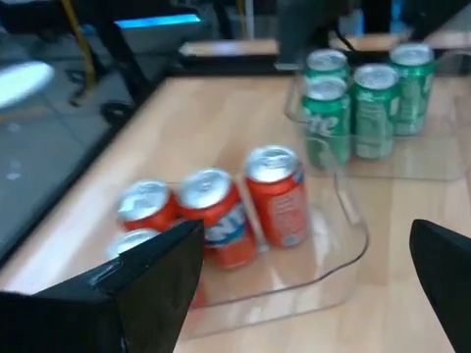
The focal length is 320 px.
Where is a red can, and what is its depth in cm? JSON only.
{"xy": [274, 173], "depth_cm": 32.0}
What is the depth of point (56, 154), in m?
2.41
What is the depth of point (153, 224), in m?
0.32
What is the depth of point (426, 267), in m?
0.09
